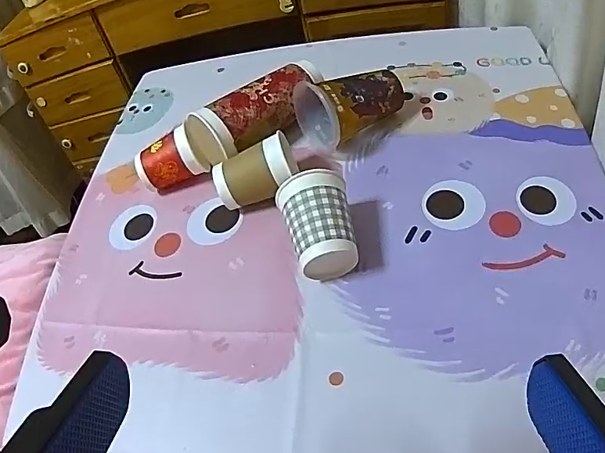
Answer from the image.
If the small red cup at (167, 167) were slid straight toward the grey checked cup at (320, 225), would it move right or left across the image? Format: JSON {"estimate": "right"}
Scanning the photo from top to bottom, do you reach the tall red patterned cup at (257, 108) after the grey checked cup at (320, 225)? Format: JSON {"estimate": "no"}
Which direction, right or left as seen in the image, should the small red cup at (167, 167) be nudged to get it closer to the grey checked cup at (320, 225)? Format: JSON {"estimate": "right"}
